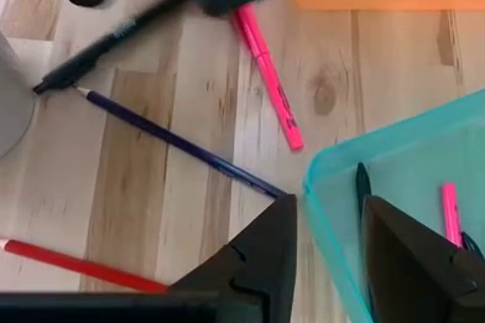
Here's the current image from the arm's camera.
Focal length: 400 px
Right or left: which direction should I push the black pen at (x=67, y=73) to widen its gap from the photo's centre line? left
If the camera were centred on the black pen at (x=67, y=73) and should pan to centre the pink pen at (x=245, y=22), which pan direction would be an error, right or left? left
With image rows numbered from the top starting at zero, is the row number of the pink pen at (x=245, y=22) larger than that of the black pen at (x=67, y=73)? no
Which direction, left or right, do you sweep the pink pen at (x=245, y=22) to get it farther from the gripper, as the camera sees it? left
